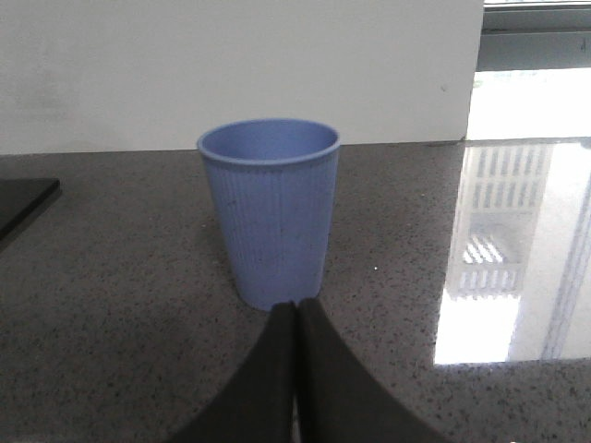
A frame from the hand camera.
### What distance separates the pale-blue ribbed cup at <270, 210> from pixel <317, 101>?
Approx. 32.3 centimeters

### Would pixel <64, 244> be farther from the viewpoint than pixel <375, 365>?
Yep

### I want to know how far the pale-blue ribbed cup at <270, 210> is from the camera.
Approx. 23.7 centimeters

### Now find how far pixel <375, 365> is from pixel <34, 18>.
Approx. 48.8 centimeters

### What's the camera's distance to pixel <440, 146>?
Approx. 54.0 centimeters

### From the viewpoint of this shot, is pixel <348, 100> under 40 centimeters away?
Nope

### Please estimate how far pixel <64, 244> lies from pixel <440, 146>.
Approx. 41.0 centimeters

